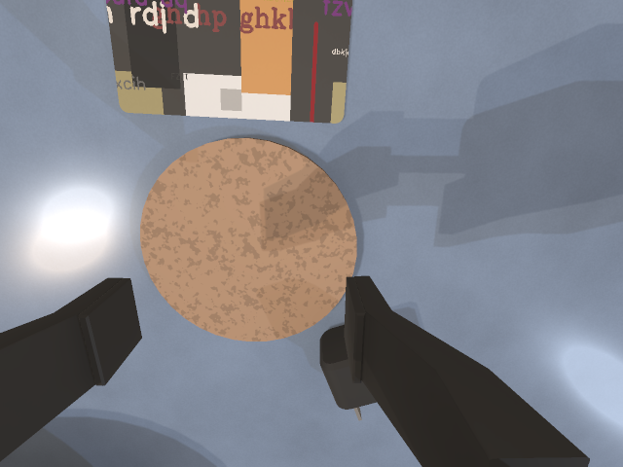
(1) camera to the coaster seen at (248, 239) distance pls
(a) 52.6 cm
(b) 13.8 cm
(c) 27.0 cm
(d) 102.6 cm
Solution: b
(2) How much depth separates the surface at (34, 72) from the surface at (551, 277)?
(a) 0.7 cm
(b) 1.3 cm
(c) 2.3 cm
Solution: c
(3) In terms of depth, which comes first from the camera: the surface at (619, 421) or the plug seen at (341, 373)?
(a) the plug seen at (341, 373)
(b) the surface at (619, 421)
Solution: a
(4) Is distance camera to the card seen at (232, 57) smaller than 20 cm?
(a) Yes
(b) No
Solution: a
